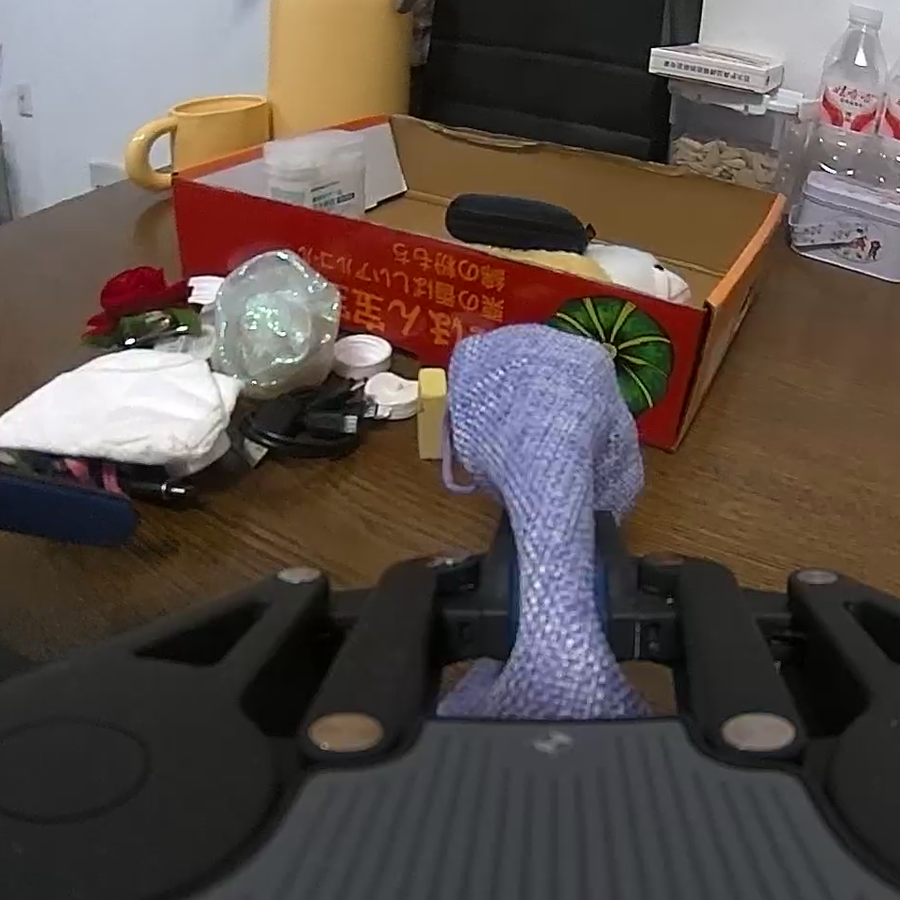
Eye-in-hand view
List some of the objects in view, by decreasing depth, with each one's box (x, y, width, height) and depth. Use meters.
1. plastic water bottle: [805, 6, 80, 171], 0.569 m
2. yellow mug: [125, 94, 147, 97], 0.528 m
3. red cardboard box: [173, 116, 611, 333], 0.319 m
4. red rose: [84, 266, 106, 71], 0.292 m

